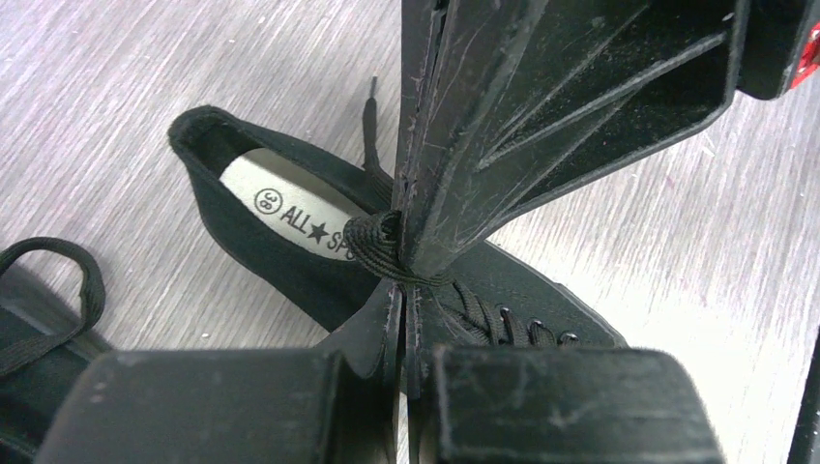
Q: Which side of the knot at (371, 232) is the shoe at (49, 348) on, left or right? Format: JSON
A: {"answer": "left"}
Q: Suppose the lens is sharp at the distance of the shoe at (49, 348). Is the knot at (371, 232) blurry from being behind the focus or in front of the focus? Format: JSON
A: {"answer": "in front of the focus"}
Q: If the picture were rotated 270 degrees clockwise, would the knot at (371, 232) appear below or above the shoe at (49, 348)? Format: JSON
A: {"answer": "above"}
